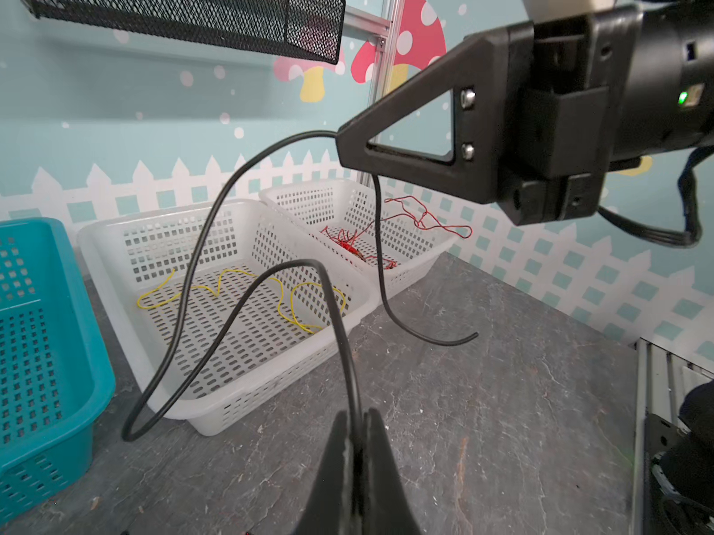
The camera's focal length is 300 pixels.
Comparing the surface at (505, 471) and the surface at (202, 113), the smaller distance from the camera belongs to the surface at (505, 471).
The offset in depth of the surface at (561, 283) relative to the surface at (110, 35) is 26 cm.
In camera coordinates, the surface at (139, 224) has a depth of 44 cm.
The distance between the lens and the surface at (474, 447) is 36 cm.
The surface at (641, 335) has a depth from the camera of 59 cm.
In the real scene, the surface at (139, 224) and the surface at (474, 447) are separated by 54 cm, point to point.
